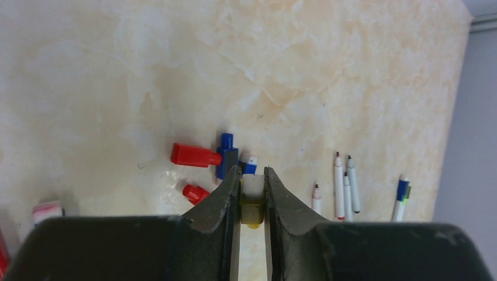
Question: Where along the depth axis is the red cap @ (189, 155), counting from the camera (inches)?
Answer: 6.5 in

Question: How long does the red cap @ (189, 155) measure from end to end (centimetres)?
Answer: 3.5 cm

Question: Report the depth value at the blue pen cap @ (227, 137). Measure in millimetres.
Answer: 186 mm

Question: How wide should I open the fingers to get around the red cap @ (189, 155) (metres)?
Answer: 0.013 m

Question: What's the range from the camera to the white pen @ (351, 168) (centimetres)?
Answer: 30.7 cm

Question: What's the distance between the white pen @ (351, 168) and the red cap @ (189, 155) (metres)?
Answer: 0.216 m

